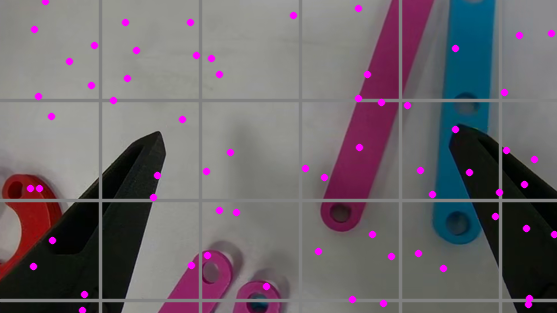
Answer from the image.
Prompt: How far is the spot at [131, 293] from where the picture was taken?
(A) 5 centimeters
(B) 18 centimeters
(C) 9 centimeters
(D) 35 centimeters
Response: (B) 18 centimeters

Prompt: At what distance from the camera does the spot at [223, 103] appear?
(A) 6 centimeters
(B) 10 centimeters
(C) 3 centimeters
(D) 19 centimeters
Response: (D) 19 centimeters

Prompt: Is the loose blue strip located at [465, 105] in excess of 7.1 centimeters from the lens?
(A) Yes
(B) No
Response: (A) Yes

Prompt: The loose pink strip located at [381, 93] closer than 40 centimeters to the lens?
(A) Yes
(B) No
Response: (A) Yes

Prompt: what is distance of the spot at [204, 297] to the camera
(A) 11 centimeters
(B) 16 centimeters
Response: (B) 16 centimeters

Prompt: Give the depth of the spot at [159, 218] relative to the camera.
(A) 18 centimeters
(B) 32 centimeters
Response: (A) 18 centimeters

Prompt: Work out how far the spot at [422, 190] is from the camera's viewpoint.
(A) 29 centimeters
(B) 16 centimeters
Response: (B) 16 centimeters

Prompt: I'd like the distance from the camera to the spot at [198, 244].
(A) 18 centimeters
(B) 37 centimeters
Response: (A) 18 centimeters

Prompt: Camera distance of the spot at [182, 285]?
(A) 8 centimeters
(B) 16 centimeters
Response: (B) 16 centimeters

